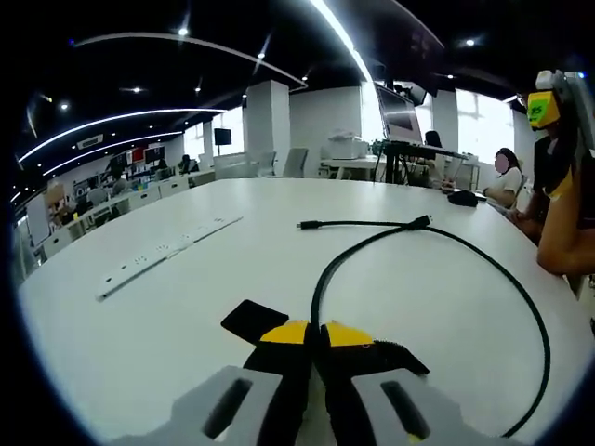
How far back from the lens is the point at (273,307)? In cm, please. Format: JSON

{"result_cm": 15.1}

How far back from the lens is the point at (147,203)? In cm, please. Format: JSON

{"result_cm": 156.8}

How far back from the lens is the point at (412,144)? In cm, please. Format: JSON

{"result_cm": 55.5}

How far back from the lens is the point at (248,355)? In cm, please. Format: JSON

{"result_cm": 10.6}

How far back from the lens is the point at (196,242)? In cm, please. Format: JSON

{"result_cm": 27.5}

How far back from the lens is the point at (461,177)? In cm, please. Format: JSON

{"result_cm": 301.1}

